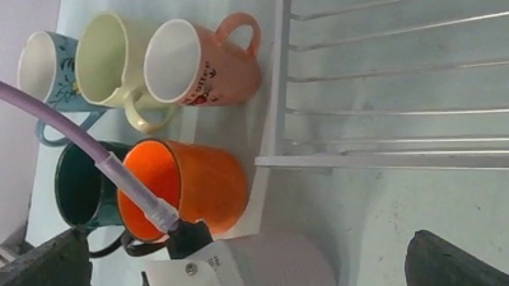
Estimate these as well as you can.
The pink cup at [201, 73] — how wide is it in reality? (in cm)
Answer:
Probably around 6.1 cm.
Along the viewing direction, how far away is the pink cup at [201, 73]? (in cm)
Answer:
It's about 42.9 cm away.
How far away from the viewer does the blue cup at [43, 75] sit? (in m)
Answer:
Approximately 0.571 m.
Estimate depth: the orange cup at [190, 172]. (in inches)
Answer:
The camera is 17.7 in from the orange cup at [190, 172].
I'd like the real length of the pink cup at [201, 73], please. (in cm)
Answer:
Best guess, 9.5 cm.
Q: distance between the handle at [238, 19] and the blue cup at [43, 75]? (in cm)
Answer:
Around 25.1 cm, point to point.
